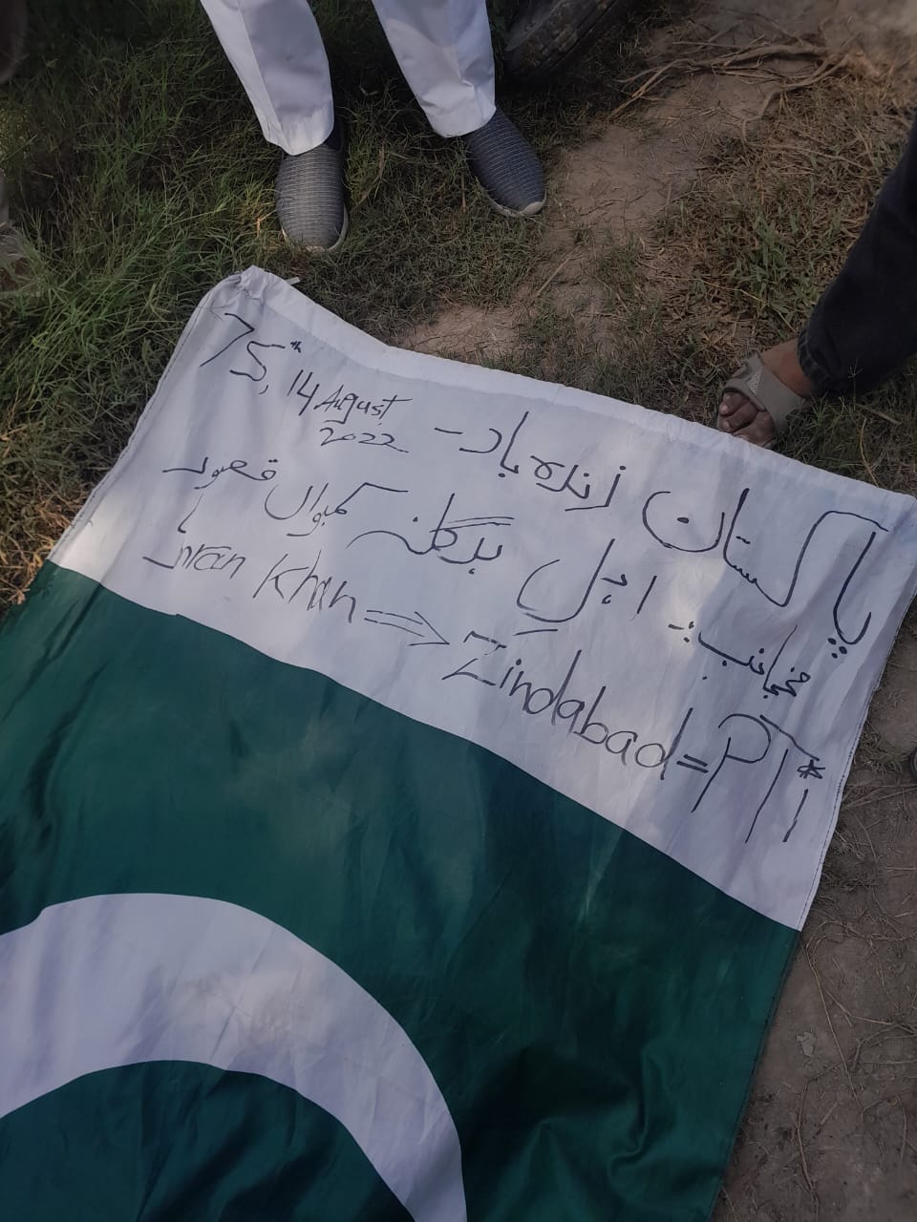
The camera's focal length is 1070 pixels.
how wide would u say the gray sneaker at (313, 197) is
In meters, please. Digits only. Answer: 0.10
Does the sandal stretch wider than 0.23 metres? (yes/no) Answer: no
